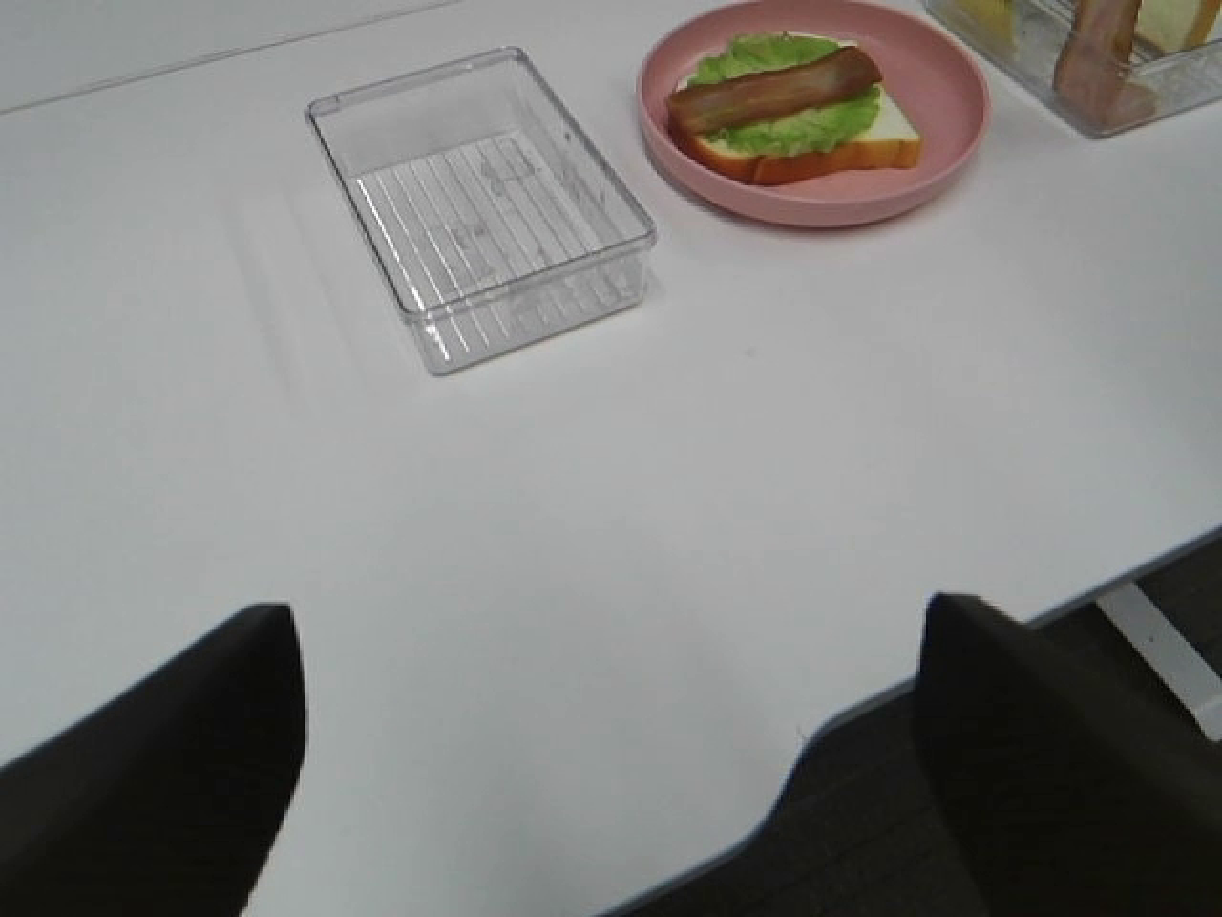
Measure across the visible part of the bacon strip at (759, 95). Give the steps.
Actual size ≈ 12.7 cm
Opposite edges: (672, 118), (876, 66)
Size in pixels = √((876 − 672)² + (118 − 66)²) = 211 px
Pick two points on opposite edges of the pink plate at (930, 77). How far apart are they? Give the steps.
Actual size ≈ 20.2 cm
Opposite edges: (640, 113), (988, 113)
Size in pixels = 988 − 640 = 348 px
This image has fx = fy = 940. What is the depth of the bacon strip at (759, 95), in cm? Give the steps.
Distance = focal length × actual size / size in pixels = 940 × 12.7 / 211 = 56.6 cm
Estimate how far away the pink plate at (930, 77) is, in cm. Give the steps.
Distance = focal length × actual size / size in pixels = 940 × 20.2 / 348 = 54.6 cm
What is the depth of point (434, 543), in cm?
41.6
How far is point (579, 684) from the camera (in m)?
0.374
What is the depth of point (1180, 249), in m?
0.524
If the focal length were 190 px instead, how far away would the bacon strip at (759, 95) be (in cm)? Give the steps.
Distance = focal length × actual size / size in pixels = 190 × 12.7 / 211 = 11.4 cm
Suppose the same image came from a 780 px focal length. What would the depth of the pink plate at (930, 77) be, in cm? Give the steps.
Distance = focal length × actual size / size in pixels = 780 × 20.2 / 348 = 45.3 cm
